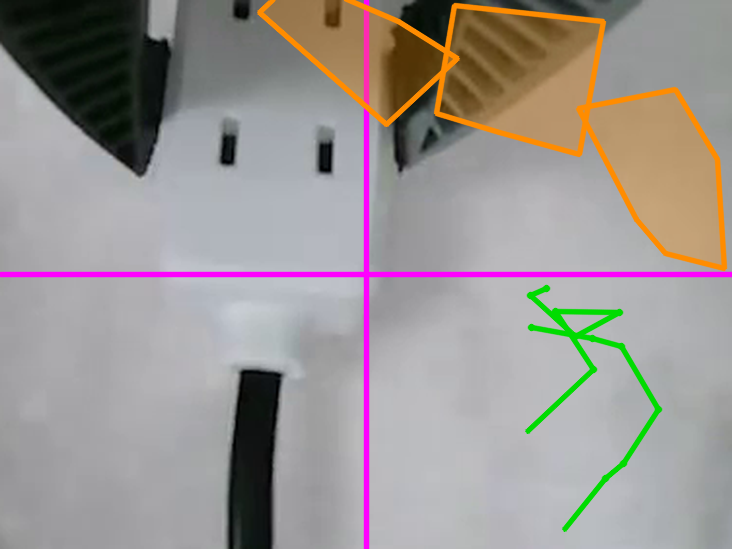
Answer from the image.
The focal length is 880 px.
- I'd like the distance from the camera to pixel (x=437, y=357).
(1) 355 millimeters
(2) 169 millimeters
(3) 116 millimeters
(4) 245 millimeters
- (3) 116 millimeters
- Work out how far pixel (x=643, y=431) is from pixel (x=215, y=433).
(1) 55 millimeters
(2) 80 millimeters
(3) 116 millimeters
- (1) 55 millimeters
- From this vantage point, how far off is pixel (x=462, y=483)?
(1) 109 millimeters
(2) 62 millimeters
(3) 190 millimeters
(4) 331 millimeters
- (1) 109 millimeters
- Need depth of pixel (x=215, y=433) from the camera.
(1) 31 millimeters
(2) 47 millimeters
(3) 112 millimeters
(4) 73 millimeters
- (3) 112 millimeters
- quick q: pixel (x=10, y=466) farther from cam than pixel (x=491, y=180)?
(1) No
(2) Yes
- (1) No
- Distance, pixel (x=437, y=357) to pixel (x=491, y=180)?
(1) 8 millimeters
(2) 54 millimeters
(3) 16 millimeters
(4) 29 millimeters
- (4) 29 millimeters
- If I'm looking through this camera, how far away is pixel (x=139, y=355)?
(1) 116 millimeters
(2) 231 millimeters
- (1) 116 millimeters
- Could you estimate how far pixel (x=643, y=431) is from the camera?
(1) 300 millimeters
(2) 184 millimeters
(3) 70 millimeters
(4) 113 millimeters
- (4) 113 millimeters
